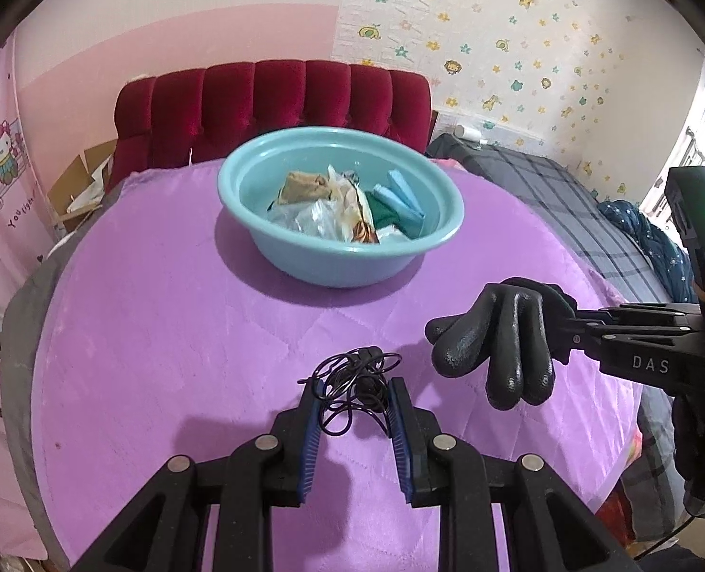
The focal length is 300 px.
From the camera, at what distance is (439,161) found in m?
0.641

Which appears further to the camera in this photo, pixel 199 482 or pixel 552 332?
pixel 552 332

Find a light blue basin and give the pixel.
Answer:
(341, 263)

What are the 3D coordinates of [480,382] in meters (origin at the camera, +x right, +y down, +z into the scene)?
(0.131, 0.096, 0.267)

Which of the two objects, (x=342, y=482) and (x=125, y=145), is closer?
(x=342, y=482)

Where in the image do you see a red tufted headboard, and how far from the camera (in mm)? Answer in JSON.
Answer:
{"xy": [272, 105], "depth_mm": 874}

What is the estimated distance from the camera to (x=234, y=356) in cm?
24.5

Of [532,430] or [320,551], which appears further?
[532,430]

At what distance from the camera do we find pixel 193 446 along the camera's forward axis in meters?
0.185

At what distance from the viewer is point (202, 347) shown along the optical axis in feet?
0.794

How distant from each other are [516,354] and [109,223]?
0.484 metres

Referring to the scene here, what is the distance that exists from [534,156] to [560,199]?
1.531 ft

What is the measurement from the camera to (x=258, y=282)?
303mm

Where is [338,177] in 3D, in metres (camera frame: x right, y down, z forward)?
(-0.017, -0.132, 0.339)

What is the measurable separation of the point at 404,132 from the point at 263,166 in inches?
37.14

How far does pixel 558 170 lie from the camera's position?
1472 mm

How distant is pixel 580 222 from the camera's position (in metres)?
1.128

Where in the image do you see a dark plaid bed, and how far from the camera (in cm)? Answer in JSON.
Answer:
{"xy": [573, 205], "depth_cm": 124.1}

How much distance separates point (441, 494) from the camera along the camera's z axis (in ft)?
0.196

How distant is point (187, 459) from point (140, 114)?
1.141m

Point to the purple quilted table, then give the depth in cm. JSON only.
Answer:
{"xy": [167, 325], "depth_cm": 24.7}
